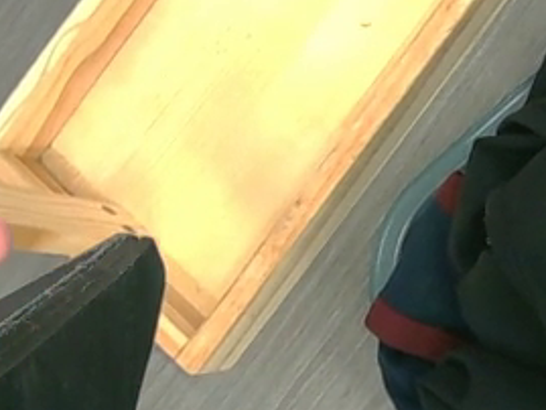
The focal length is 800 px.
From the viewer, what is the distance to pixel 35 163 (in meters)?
0.620

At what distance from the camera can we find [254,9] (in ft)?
1.883

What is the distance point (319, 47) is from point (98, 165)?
18.7 cm

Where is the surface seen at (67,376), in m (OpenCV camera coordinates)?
(-0.027, 0.023, 0.115)

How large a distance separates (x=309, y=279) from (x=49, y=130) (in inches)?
9.04

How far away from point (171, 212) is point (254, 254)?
0.072m

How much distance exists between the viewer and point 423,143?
20.26 inches

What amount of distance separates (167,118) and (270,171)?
0.092 meters

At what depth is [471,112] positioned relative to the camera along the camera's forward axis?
50.4 cm

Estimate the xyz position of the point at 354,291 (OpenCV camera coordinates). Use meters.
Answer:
(0.054, 0.056, 0.522)

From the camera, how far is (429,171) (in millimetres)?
433

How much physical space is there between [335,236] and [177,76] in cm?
17.0

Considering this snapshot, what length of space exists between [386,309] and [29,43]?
15.93 inches

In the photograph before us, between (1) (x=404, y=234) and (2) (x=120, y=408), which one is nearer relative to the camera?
(2) (x=120, y=408)

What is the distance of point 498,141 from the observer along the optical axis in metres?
0.354

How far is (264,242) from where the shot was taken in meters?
0.496

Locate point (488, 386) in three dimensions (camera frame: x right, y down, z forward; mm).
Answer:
(90, 76, 330)

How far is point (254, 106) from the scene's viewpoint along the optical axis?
0.564 meters

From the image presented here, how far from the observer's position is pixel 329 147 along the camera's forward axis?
21.12 inches
